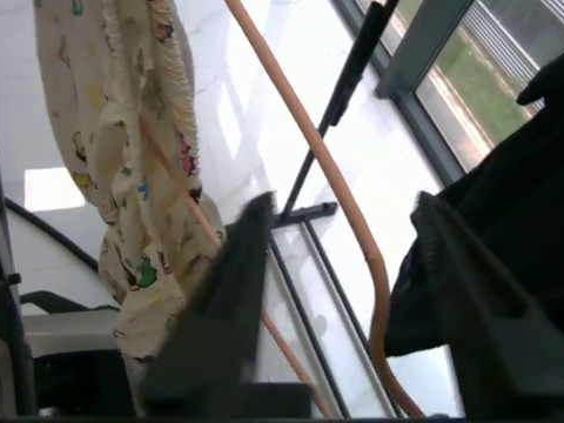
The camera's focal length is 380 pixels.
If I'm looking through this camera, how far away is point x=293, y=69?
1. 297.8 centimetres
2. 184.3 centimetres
2. 184.3 centimetres
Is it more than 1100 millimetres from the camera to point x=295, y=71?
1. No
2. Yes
2. Yes
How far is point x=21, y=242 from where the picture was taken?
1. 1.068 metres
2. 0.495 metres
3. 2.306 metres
1. 1.068 metres
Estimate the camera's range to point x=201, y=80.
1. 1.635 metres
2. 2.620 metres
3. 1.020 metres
1. 1.635 metres
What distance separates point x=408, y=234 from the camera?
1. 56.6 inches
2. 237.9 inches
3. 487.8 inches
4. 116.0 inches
1. 56.6 inches
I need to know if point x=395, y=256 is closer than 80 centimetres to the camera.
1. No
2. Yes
1. No
